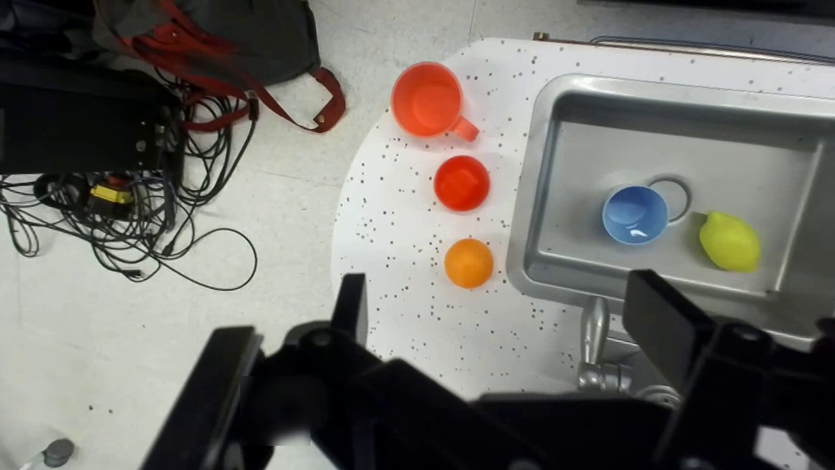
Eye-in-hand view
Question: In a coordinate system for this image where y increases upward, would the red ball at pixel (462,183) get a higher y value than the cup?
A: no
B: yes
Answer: A: no

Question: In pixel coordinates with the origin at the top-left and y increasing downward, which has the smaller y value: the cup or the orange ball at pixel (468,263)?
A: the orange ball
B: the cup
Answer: B: the cup

